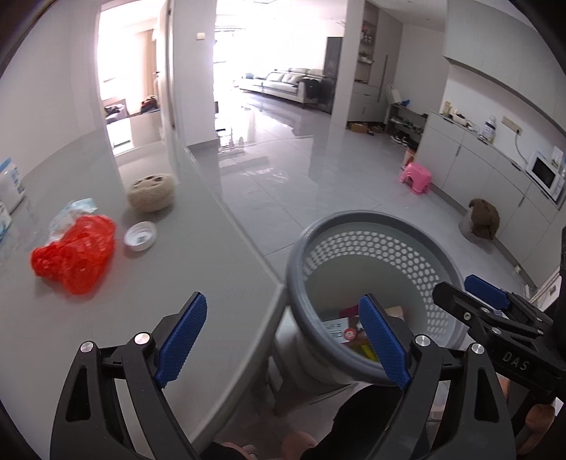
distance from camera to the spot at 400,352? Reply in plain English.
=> About 2.5 inches.
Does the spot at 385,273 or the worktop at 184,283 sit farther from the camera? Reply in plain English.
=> The spot at 385,273 is further away.
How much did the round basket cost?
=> The photo can't tell me what the basket cost.
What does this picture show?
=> It shows a room with white cabinets, a grey table with a few small items on it, a round grey basket with some packets inside, and black grippers with blue pads in the foreground.
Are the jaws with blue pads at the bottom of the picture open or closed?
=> They are open.
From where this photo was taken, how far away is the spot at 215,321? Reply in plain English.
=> Approximately 6.6 inches.
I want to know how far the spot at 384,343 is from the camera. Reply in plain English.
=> 3.0 inches, roughly.
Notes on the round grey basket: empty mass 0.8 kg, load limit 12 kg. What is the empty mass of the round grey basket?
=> The basket's empty mass is 0.8 kg.
